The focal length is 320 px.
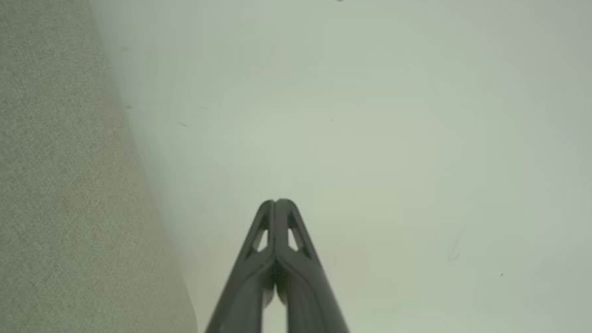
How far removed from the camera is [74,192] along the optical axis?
0.992ft

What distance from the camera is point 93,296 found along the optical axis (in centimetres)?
33.8

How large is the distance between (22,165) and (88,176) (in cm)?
9.3

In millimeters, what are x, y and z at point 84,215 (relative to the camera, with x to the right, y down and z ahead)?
(-222, 52, 318)

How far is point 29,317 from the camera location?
24.3 cm

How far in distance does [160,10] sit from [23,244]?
0.305 m

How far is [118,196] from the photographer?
39.5 cm

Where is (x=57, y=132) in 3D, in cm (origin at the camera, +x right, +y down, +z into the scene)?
(-21.7, -3.2, 27.5)

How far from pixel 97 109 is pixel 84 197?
0.335 ft

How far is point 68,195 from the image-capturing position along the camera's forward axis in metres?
0.294

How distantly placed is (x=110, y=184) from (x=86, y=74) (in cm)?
12.9

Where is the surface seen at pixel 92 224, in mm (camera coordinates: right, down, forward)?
(-223, 64, 334)

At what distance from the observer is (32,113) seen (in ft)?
0.803

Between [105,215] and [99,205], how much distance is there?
18mm

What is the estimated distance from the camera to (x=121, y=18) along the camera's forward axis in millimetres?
399

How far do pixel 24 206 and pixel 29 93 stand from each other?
0.091 m

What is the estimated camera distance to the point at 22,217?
0.235 meters

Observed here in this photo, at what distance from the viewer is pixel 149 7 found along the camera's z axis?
0.391 metres
